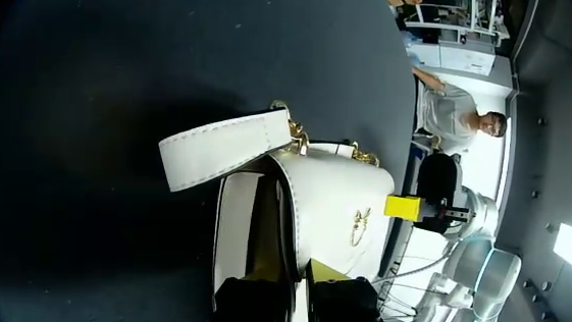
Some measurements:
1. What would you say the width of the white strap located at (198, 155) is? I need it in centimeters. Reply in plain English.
Roughly 1.7 centimetres.
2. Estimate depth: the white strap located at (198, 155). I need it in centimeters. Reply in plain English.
I'd say 6.2 centimetres.
